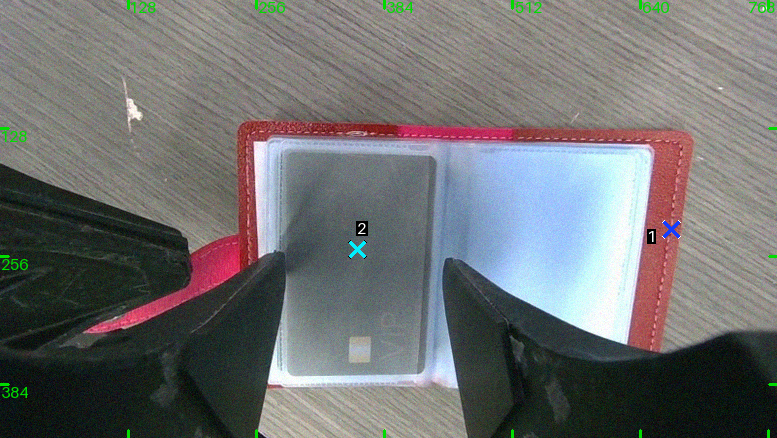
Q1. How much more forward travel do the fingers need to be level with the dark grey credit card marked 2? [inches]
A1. 0.3

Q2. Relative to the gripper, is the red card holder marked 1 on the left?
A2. Nope

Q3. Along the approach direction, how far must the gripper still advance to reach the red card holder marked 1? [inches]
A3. 0.4

